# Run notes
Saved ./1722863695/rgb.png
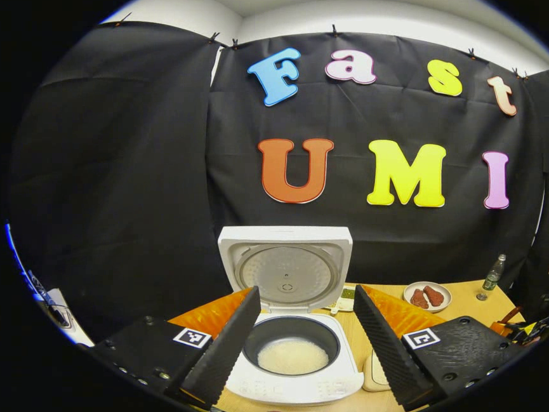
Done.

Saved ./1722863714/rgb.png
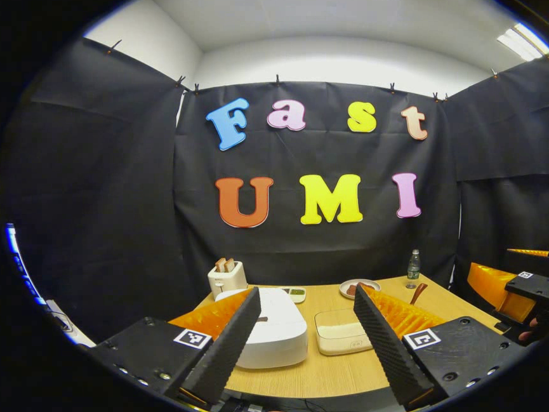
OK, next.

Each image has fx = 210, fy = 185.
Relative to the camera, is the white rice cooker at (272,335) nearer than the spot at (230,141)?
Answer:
Yes
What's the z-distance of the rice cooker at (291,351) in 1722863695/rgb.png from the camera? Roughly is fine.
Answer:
344 millimeters
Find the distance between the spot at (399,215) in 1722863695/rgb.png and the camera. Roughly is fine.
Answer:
692 millimeters
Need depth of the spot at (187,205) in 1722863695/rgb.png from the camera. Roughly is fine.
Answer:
815 millimeters
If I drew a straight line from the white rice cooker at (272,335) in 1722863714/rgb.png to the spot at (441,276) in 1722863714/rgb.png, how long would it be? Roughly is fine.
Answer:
1206 millimeters
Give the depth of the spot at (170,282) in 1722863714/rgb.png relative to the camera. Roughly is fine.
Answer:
904 millimeters
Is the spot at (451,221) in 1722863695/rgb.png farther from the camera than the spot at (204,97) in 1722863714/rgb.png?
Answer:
No
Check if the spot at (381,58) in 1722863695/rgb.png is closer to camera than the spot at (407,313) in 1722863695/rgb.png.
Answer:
No
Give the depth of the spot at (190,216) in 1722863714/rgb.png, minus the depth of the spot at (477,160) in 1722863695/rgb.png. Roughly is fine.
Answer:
587 millimeters
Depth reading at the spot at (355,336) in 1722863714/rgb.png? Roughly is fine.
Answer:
363 millimeters
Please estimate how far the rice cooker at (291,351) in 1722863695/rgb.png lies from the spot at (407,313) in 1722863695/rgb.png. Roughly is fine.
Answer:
400 millimeters
